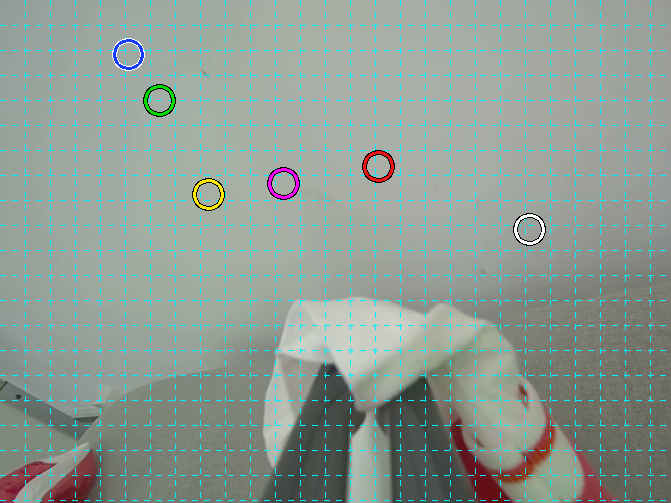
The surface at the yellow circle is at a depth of 47.0cm.
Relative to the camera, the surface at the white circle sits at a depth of 38.0cm.
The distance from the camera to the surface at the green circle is 41.9cm.
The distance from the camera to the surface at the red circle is 38.9cm.
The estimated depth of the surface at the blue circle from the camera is 39.9cm.
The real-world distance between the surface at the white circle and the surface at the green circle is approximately 39.0cm.
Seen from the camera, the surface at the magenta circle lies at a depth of 43.3cm.
